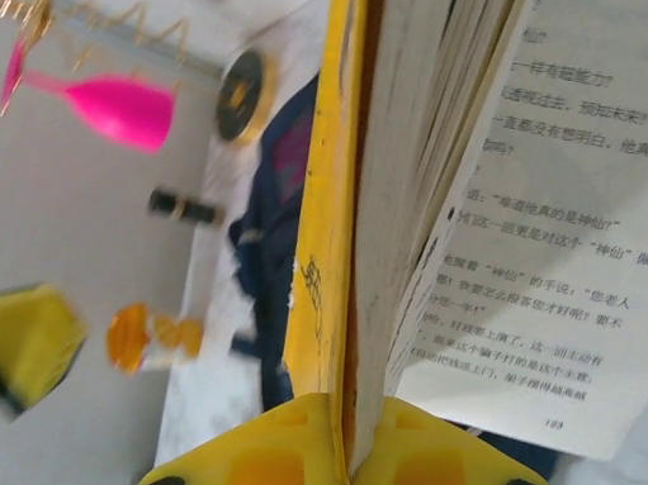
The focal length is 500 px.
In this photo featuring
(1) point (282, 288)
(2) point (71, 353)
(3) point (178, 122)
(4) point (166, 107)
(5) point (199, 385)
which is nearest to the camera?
(2) point (71, 353)

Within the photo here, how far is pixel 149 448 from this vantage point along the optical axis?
866mm

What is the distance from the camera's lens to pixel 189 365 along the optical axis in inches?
30.29

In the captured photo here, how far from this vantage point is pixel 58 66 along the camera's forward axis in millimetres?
783

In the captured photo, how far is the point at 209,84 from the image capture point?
934 mm

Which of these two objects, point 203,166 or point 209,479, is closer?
point 209,479

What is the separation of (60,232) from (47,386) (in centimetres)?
60.9

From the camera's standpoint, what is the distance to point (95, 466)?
2.671ft

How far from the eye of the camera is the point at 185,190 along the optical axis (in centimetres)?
90.5

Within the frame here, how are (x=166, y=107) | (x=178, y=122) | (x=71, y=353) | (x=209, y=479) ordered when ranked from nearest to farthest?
1. (x=209, y=479)
2. (x=71, y=353)
3. (x=166, y=107)
4. (x=178, y=122)

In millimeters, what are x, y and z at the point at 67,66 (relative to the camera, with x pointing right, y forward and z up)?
(-403, 792, 278)

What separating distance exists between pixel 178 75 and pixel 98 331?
1.516ft

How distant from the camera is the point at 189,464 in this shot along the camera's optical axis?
0.067 m

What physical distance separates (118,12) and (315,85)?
45.0 cm

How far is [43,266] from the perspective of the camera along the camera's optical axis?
2.516 feet

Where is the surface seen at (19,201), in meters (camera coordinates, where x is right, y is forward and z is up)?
(-0.448, 0.748, 0.060)

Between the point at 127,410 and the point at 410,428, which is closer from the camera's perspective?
the point at 410,428

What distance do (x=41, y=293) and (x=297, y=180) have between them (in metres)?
0.324

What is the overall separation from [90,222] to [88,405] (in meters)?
0.291

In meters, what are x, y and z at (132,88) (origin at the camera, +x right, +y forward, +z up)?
(-0.228, 0.600, 0.185)

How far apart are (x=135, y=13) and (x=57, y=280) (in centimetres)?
43.5

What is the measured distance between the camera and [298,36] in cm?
69.7

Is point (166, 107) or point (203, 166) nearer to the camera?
point (166, 107)
